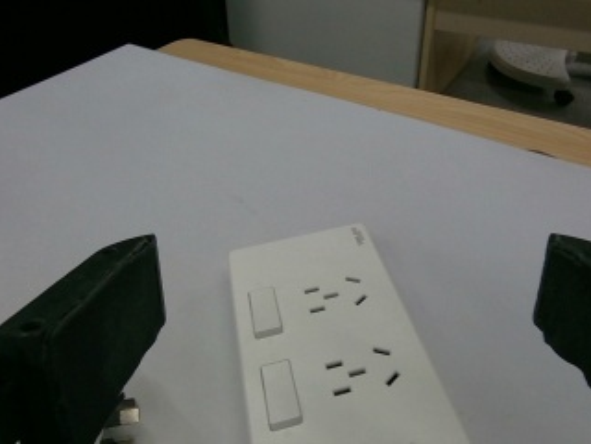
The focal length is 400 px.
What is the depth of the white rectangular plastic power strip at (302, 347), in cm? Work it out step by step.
Real size ≈ 8.4 cm
Edges: (240, 355), (414, 333)
Size in the image = √((414 − 240)² + (355 − 333)²) = 175 px
Distance from the camera = focal length × real size ÷ size in the image = 400 × 8.4 ÷ 175 = 19.2 cm
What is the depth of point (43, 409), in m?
0.060
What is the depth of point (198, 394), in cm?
20.2
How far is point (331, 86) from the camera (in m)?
0.481
